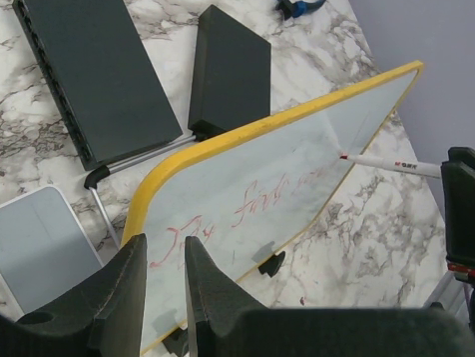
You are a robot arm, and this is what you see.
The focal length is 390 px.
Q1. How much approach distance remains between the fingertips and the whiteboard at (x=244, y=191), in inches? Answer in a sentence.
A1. The axial distance from the jaws to the whiteboard at (x=244, y=191) is 2.3in.

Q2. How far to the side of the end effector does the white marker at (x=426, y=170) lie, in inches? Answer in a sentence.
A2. For the fingers to line up with the white marker at (x=426, y=170), the hand should shift 7.0in right.

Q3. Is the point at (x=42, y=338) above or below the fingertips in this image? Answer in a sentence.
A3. The point at (x=42, y=338) appears below the fingertips in the image.

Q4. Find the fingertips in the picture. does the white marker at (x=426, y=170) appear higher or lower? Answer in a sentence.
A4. The white marker at (x=426, y=170) is higher in the picture.

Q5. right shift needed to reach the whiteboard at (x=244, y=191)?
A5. Yes.

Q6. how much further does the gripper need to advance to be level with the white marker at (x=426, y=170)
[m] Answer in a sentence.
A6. In the gripper's forward direction, the gap from the tips to the white marker at (x=426, y=170) measures 0.107m.

